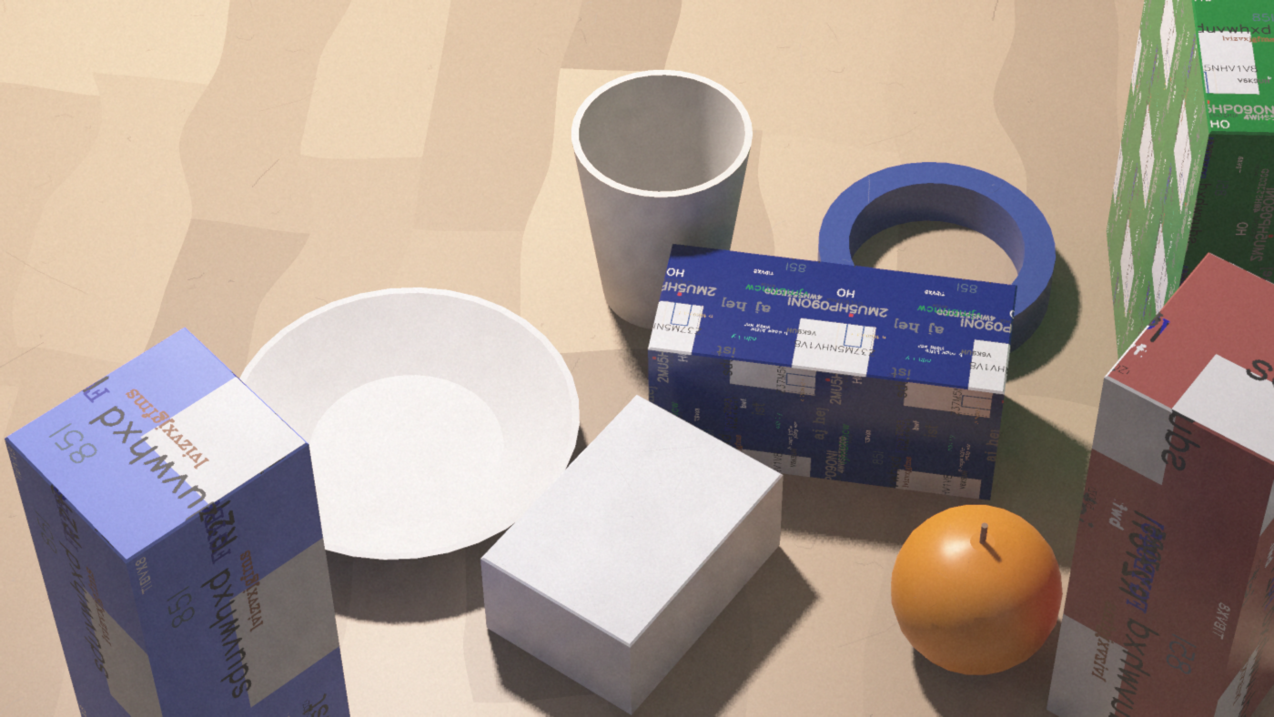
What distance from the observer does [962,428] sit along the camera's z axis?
114.4 centimetres

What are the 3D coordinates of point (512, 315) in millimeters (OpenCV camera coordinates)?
(-53, -18, 1214)

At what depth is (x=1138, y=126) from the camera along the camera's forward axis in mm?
1179

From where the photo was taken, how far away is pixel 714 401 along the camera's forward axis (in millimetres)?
1159

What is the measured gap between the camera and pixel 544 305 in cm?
125.0

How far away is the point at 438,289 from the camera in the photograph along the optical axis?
122.4cm

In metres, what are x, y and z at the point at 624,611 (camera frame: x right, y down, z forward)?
(-0.005, 0.096, 1.084)

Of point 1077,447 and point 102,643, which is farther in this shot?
point 1077,447

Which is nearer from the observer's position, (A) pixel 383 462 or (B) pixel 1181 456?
(B) pixel 1181 456

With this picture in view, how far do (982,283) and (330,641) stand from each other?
31.7cm

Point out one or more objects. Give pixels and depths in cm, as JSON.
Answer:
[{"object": "plate", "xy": [420, 417], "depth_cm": 120.3}, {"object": "cup", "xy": [658, 155], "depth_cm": 123.7}]

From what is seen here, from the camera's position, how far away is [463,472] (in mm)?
1183

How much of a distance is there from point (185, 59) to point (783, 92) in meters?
0.284

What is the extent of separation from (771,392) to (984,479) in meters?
0.096

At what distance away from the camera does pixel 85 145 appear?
51.89 inches

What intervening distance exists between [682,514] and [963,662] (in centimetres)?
12.2

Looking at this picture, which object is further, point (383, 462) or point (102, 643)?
point (383, 462)

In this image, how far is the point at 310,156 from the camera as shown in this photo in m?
1.312
